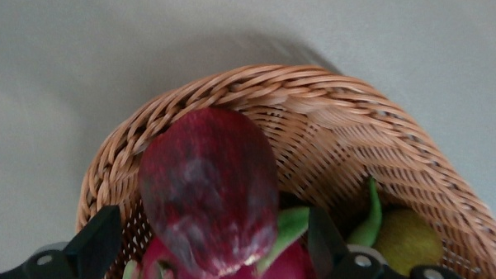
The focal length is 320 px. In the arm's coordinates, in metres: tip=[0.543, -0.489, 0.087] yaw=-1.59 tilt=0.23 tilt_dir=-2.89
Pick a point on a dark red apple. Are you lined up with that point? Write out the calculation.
Dark red apple: pixel (207, 204)
Where the gripper would land: (214, 225)
Error right in the image ≈ -0.001 m
Error up in the image ≈ 0.025 m
Image right, in the arm's axes = (cos(yaw), sin(yaw)) = (cos(-1.59), sin(-1.59)) = (-0.019, -1.000)
Image up, in the arm's axes = (-sin(yaw), cos(yaw)) = (1.000, -0.019)
Move = error right × image right + error up × image up = -0.001 × (-0.019, -1.000) + 0.025 × (1.000, -0.019) = (0.025, 0.001) m
Goal = tip + move = (0.543, -0.489) + (0.025, 0.001) = (0.568, -0.488) m
Length of the move = √(0.025² + 0.001²) = 0.025 m
Lined up (within 0.02 m)? 0.025 ≥ 0.02, so no
